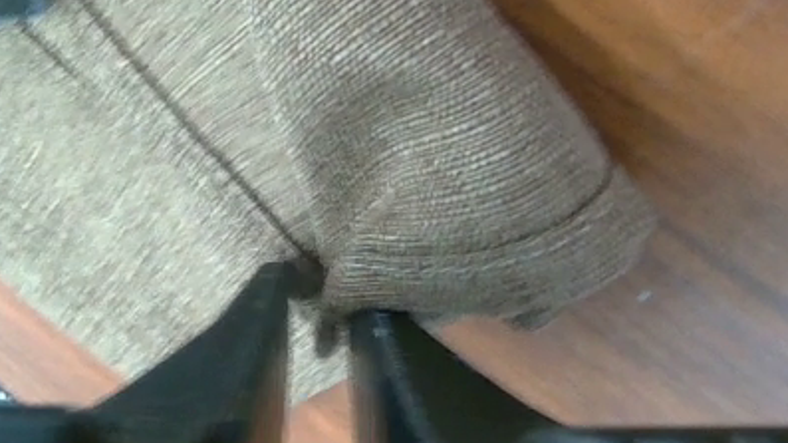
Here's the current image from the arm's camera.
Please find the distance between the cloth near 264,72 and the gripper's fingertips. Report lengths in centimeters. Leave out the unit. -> 5.2
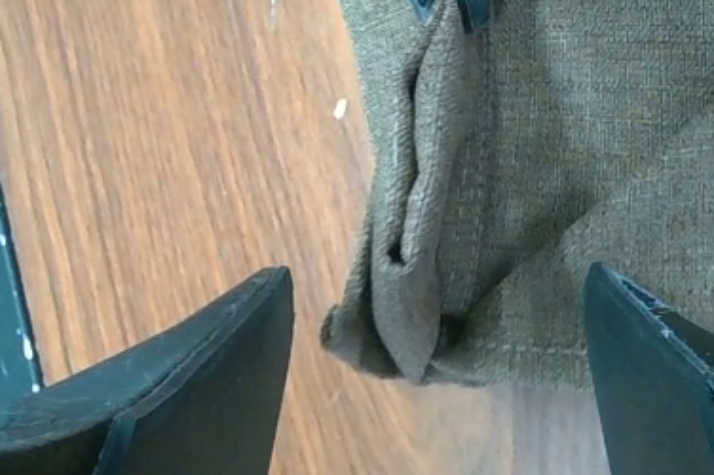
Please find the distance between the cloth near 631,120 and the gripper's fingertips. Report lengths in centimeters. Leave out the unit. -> 5.6
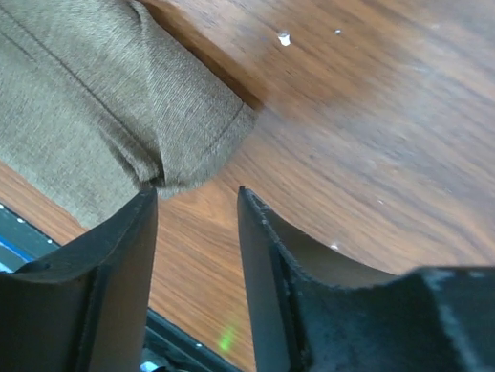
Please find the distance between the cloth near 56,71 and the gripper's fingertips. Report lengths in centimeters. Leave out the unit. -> 11.5
